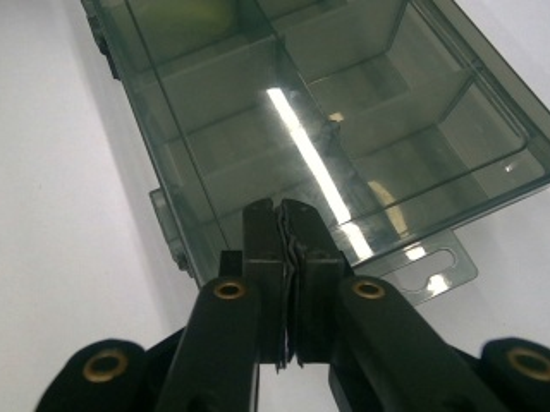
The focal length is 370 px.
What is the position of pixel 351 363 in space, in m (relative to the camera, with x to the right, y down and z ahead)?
(0.013, 0.028, 0.068)

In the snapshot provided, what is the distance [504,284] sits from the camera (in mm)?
163

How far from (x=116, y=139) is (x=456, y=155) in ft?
0.543

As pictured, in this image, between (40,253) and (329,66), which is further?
(329,66)

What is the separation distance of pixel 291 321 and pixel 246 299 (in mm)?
17

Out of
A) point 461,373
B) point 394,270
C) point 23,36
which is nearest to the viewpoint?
point 461,373

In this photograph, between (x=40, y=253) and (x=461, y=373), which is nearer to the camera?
(x=461, y=373)

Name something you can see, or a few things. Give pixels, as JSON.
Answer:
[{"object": "box", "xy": [363, 112]}]

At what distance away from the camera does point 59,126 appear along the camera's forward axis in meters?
0.188

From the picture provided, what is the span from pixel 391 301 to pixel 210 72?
0.402 feet

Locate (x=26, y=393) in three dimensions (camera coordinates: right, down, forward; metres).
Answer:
(-0.103, 0.078, 0.146)

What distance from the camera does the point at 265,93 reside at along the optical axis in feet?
0.606

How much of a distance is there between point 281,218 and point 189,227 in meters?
0.047

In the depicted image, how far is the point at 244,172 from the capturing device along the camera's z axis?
139 mm

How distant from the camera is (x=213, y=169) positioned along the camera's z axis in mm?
179

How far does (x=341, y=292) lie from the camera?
71mm

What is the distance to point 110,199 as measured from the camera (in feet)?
0.573

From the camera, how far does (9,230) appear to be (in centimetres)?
16.9
